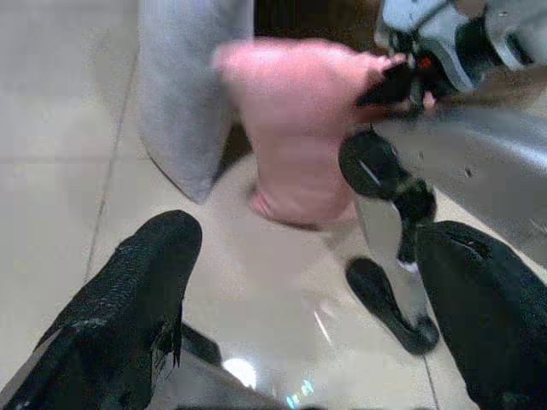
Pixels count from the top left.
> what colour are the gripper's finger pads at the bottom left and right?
The finger pads are black.
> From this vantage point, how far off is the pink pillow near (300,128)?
about 0.465m
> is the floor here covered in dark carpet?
No, the floor is pale, glossy tile.
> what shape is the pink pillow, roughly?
Roughly square
